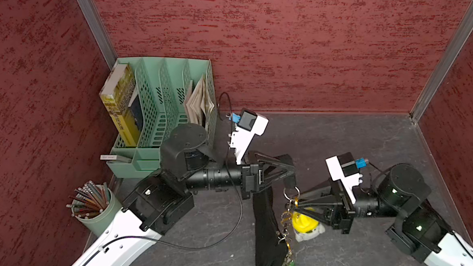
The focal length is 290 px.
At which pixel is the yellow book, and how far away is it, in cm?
(115, 95), 92.2 cm
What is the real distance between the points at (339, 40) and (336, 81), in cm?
18.3
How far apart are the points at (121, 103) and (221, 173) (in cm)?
63.8
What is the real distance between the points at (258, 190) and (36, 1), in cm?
72.7
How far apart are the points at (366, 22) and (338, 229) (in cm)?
71.3
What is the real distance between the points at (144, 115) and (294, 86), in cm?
57.9
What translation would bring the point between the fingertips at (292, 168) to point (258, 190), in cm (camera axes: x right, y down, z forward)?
-6.3, 3.7, -2.3
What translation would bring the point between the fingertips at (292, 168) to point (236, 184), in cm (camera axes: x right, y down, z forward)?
-10.0, 2.4, -3.7
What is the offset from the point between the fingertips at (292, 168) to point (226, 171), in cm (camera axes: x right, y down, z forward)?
-11.7, 0.0, -4.8
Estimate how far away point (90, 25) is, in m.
0.935
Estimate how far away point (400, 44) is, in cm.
101.9
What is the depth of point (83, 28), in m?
0.909
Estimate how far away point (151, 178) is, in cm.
47.8
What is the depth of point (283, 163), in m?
0.533
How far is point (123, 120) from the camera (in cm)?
98.6
